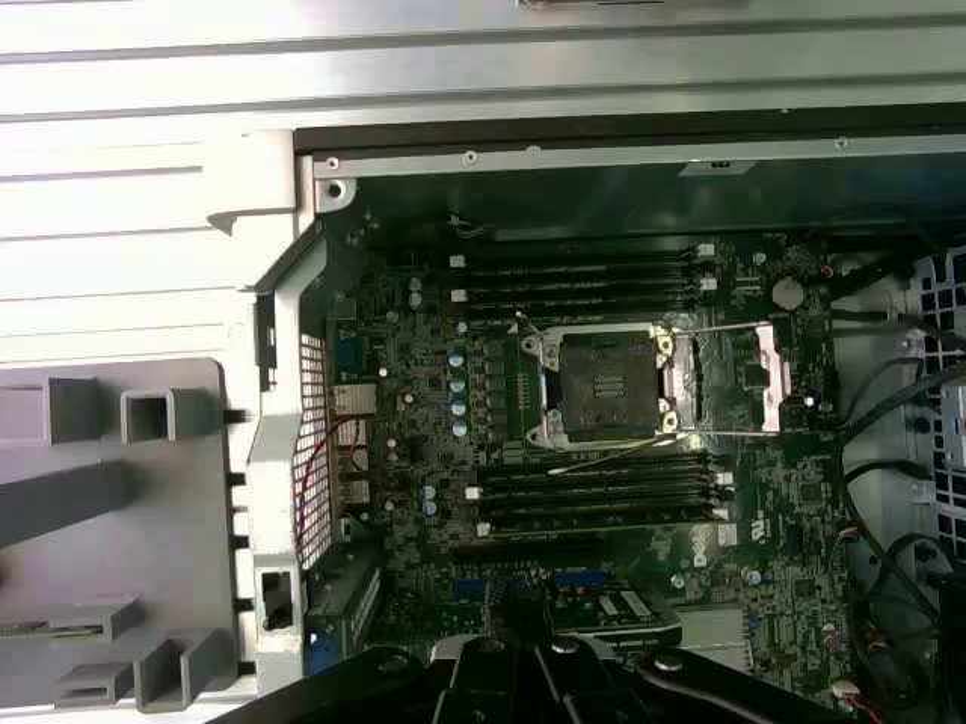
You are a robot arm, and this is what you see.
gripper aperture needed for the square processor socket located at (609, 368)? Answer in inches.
2.4 inches

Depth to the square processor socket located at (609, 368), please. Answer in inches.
14.2 inches

